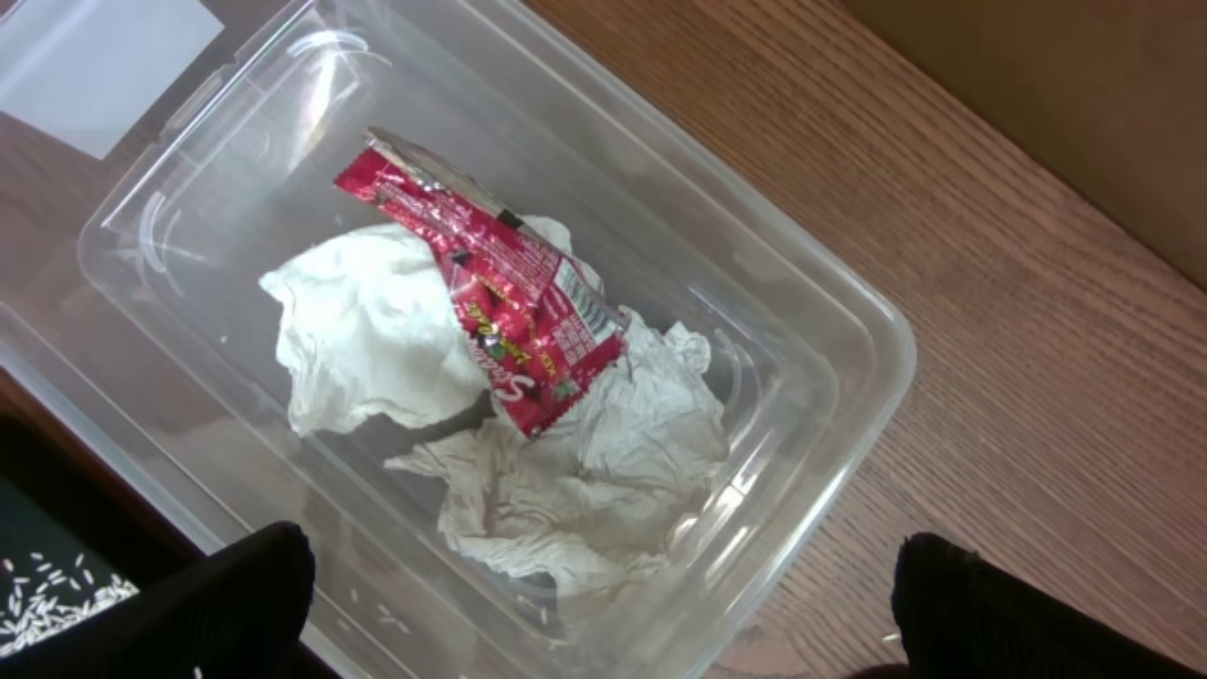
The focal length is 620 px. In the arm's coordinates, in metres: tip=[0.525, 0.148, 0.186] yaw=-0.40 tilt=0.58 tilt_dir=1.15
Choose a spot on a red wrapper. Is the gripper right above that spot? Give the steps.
Red wrapper: pixel (542, 327)
Where the gripper would land: (596, 469)
Error right in the picture ≈ -0.022 m
Error up in the picture ≈ 0.058 m
Picture right, in the arm's axes = (cos(yaw), sin(yaw)) = (cos(-0.40), sin(-0.40)) = (0.921, -0.389)
Picture up, in the arm's axes = (-sin(yaw), cos(yaw)) = (0.389, 0.921)
Move = error right * picture right + error up * picture up = -0.022 * (0.921, -0.389) + 0.058 * (0.389, 0.921) = (0.002, 0.062) m
New position = tip + move = (0.525, 0.148) + (0.002, 0.062) = (0.527, 0.210) m
Distance to move = sqrt(0.002^2 + 0.062^2) = 0.062 m
Lined up (within 0.02 m)? 0.062 >= 0.02, so no
